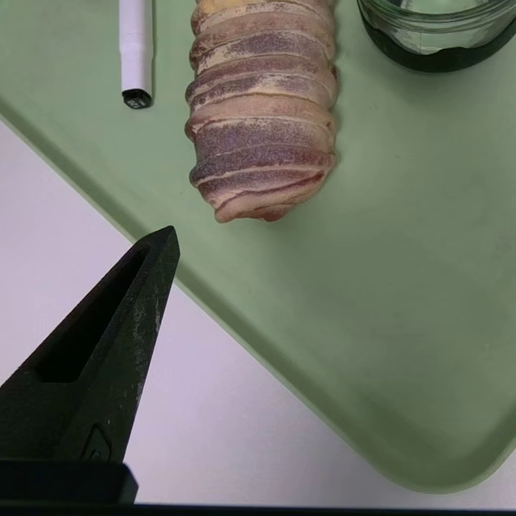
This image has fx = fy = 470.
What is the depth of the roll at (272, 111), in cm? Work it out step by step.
Real size ≈ 6.3 cm
Endpoints: (189, 111), (332, 111)
Size in the image = 332 − 189 = 143 px
Depth = focal length × real size / size in the image = 470 × 6.3 / 143 = 20.7 cm
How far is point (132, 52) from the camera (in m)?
0.244
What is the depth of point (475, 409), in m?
0.196
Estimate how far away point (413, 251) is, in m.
0.212
